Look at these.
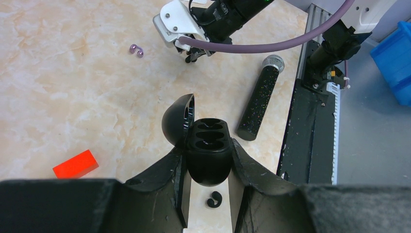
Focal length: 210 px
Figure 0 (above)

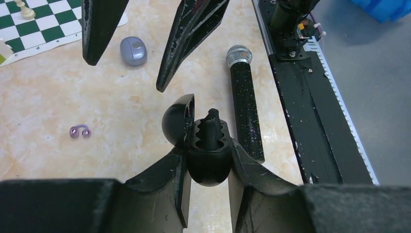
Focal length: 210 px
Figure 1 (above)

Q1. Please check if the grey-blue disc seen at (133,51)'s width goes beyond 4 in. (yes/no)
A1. No.

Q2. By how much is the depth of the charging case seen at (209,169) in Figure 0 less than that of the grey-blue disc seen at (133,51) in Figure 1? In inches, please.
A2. 11.7 in.

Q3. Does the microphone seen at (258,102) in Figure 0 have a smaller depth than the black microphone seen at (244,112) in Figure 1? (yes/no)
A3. No.

